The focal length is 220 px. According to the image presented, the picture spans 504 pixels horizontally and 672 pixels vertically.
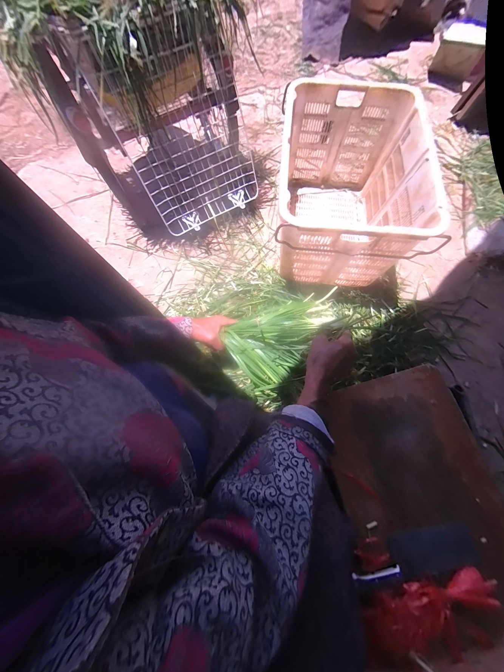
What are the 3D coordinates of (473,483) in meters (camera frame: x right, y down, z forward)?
(0.506, 0.336, 0.493)

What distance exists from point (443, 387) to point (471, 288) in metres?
0.790

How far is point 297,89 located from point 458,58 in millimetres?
1427

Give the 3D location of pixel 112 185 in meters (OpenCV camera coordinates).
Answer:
(-0.542, -0.584, 0.840)

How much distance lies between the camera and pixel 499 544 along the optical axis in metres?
0.464

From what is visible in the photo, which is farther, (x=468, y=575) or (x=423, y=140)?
(x=423, y=140)

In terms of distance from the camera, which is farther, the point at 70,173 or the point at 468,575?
the point at 70,173

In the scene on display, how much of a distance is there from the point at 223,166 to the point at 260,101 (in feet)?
3.024

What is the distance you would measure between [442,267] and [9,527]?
4.697ft

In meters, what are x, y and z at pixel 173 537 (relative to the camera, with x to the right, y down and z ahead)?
(-0.073, 0.186, 0.199)

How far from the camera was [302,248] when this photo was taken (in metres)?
0.723

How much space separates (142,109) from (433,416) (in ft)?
4.146

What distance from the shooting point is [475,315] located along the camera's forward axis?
972mm

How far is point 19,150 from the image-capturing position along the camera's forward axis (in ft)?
4.001

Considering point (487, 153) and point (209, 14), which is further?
point (487, 153)

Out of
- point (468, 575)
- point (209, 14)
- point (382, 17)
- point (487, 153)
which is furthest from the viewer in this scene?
point (382, 17)

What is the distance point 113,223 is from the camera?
1.078 meters

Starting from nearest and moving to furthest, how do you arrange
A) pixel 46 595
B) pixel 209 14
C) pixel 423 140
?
pixel 46 595 < pixel 209 14 < pixel 423 140

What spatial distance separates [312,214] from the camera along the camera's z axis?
110.3 cm

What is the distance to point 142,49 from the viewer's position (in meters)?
0.587

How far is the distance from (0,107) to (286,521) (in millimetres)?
2489

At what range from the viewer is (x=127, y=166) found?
1165 mm

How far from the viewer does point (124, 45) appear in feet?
1.741
